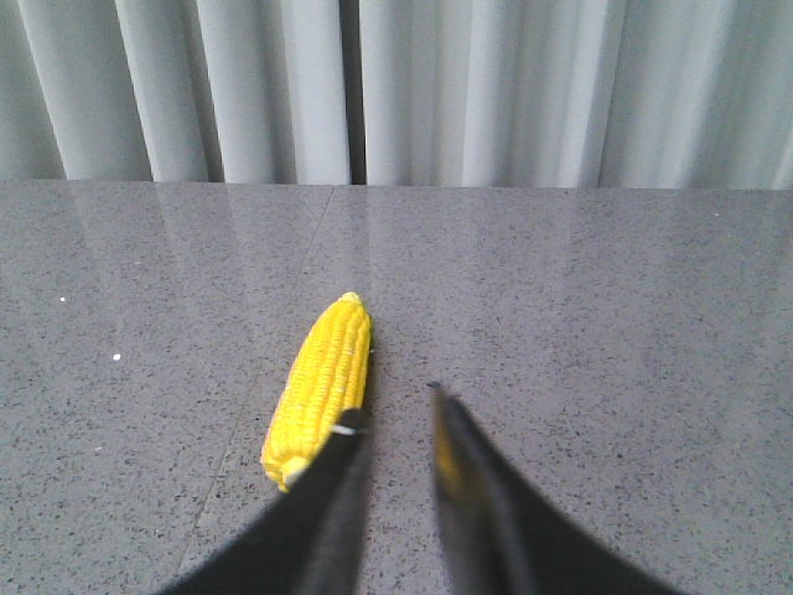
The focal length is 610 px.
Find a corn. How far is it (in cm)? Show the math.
Position in the image: (326, 383)
Edge pixels: (288, 380), (358, 407)
Span in pixels = √((358 − 288)² + (407 − 380)²) = 75 px
Real span ≈ 4.5 cm
Depth = focal length × real span / span in pixels = 610 × 4.5 / 75 = 36.6 cm
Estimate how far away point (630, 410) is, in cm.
39.8
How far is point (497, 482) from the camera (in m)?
0.083
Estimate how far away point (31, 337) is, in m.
0.473
